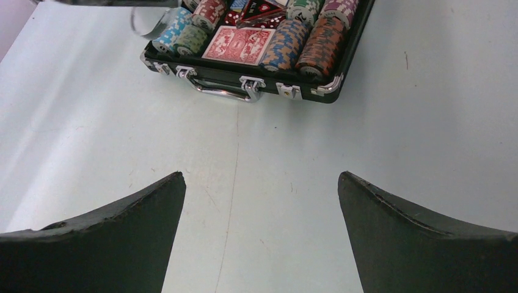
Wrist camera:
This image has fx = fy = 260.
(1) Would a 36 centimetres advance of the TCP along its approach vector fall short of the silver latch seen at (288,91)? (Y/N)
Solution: N
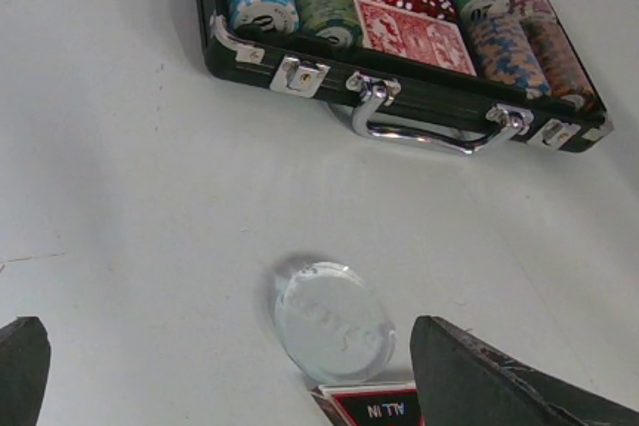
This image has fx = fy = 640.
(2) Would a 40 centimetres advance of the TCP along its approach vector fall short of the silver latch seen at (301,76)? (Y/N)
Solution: N
